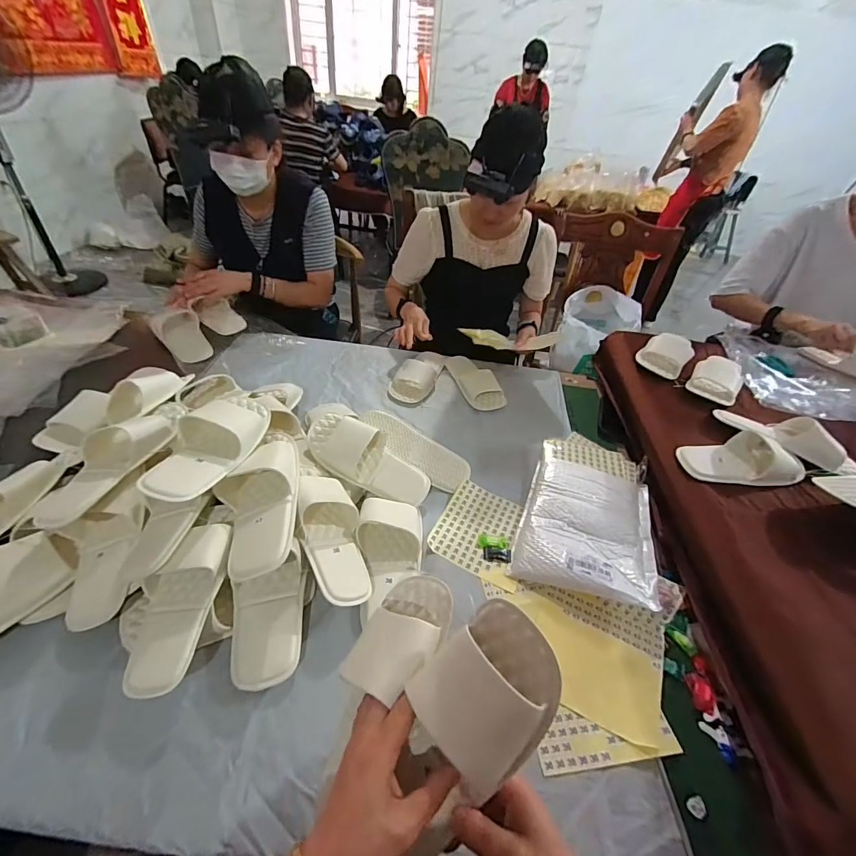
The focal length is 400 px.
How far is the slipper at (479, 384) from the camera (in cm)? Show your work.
Edge pixels: (459, 356), (493, 411)
Real size across the line of sight ~ 16.2 cm
Apparent size = sqrt((493 - 459)**2 + (411 - 356)**2) = 65 px
Distance = focal length * real size / apparent size = 400 * 16.2 / 65 = 99.7 cm
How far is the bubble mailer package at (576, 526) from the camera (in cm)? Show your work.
Edge pixels: (512, 548), (658, 582)
Real size across the line of sight ~ 27.1 cm
Apparent size = sqrt((658 - 512)**2 + (582 - 548)**2) = 150 px
Distance = focal length * real size / apparent size = 400 * 27.1 / 150 = 72.3 cm
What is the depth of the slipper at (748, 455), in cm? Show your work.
Edge pixels: (677, 462), (801, 462)
Real size across the line of sight ~ 21.9 cm
Apparent size = 801 - 677 = 124 px
Distance = focal length * real size / apparent size = 400 * 21.9 / 124 = 70.6 cm
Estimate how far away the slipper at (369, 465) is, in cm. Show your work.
Edge pixels: (308, 428), (429, 491)
Real size across the line of sight ~ 24.2 cm
Apparent size = sqrt((429 - 308)**2 + (491 - 428)**2) = 136 px
Distance = focal length * real size / apparent size = 400 * 24.2 / 136 = 71.2 cm
